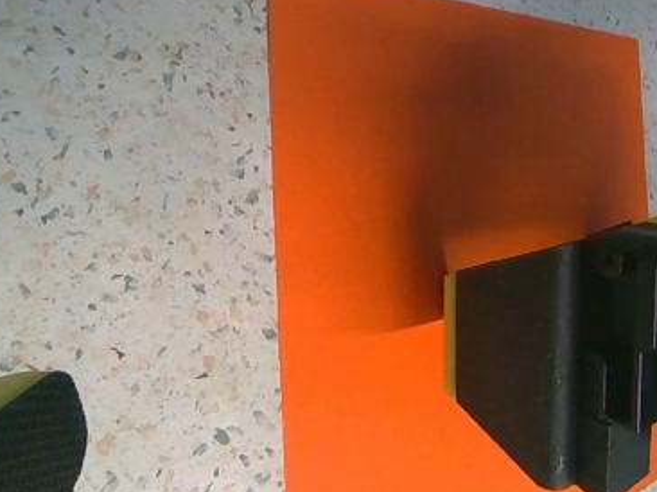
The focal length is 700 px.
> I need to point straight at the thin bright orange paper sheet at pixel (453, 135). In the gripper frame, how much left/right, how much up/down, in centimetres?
Right 1.2 centimetres; down 2.7 centimetres
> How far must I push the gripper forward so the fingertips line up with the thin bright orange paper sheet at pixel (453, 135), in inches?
5.5 inches
